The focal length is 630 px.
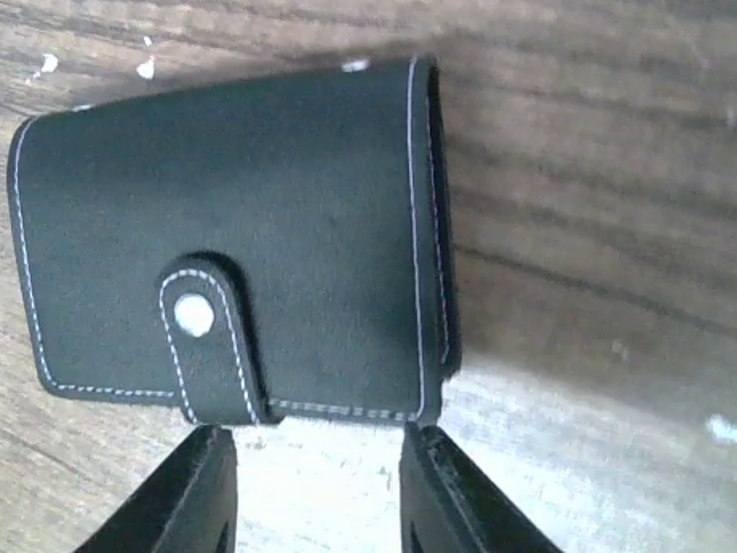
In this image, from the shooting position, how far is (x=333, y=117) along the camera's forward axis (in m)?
0.126

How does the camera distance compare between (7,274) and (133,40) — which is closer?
(133,40)

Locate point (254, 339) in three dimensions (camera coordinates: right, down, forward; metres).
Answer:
(-0.025, 0.014, 0.137)

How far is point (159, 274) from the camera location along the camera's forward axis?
0.141 metres

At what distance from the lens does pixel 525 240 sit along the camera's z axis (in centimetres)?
14.0

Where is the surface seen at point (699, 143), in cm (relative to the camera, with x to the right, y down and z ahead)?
(6.6, -2.7, 12.9)

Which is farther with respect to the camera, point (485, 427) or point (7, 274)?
point (7, 274)

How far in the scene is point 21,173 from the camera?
146 millimetres

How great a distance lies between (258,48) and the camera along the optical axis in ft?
0.491

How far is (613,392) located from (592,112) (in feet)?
0.195

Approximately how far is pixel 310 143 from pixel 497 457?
0.083 meters

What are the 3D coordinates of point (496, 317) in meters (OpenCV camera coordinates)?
(0.028, 0.009, 0.144)

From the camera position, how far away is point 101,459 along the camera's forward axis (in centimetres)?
17.8

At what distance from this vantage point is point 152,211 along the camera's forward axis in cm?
13.9

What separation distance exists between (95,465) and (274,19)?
135mm

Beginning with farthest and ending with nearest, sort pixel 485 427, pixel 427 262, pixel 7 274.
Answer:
pixel 7 274 > pixel 485 427 > pixel 427 262

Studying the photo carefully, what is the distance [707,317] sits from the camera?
133 mm

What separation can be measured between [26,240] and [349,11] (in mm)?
98

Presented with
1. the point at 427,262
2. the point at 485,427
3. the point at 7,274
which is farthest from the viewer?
the point at 7,274

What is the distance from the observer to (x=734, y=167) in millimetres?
128

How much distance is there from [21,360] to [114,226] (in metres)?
0.071

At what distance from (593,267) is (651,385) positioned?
0.027m
